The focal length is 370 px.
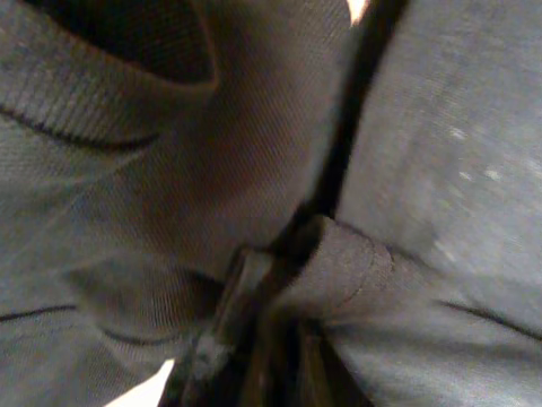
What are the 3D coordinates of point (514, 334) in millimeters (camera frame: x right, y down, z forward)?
(78, 42, 114)

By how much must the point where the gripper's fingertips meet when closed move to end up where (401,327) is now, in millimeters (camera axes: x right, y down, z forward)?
(37, 5, 17)

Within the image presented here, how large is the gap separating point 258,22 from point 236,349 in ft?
0.23

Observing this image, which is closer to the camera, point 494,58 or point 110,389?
point 494,58

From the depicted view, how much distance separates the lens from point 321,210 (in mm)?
102

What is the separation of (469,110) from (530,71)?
0.02 metres

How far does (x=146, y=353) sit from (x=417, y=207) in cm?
8.5

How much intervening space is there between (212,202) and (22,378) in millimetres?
89

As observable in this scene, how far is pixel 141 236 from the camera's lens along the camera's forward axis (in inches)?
3.41

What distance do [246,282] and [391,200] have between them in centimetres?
4.6

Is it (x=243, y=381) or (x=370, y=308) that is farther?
(x=370, y=308)

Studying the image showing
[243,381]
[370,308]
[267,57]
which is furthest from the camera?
[370,308]

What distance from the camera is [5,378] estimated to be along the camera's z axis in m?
0.12

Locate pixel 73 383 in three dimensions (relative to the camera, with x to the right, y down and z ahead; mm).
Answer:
(-63, 58, 119)

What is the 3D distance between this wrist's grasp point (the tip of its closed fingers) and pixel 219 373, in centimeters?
3.4

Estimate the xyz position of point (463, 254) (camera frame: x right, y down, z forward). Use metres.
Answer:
(0.056, 0.015, 0.104)

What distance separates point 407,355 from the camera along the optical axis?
4.51 inches

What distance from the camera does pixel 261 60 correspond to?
85 mm

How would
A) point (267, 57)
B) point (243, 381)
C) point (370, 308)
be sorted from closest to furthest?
1. point (243, 381)
2. point (267, 57)
3. point (370, 308)

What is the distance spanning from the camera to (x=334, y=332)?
0.11 meters

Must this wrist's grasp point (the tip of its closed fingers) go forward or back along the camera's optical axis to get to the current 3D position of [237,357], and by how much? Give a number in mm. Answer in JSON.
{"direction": "back", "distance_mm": 25}

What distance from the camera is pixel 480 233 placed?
10.2 cm

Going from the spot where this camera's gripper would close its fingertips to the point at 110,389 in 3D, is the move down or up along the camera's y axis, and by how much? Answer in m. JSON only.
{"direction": "down", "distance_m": 0.026}

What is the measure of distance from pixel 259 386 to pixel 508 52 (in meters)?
0.10

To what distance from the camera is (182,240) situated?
8.8cm

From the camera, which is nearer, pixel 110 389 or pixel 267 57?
pixel 267 57

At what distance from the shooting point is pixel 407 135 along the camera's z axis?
0.318 ft
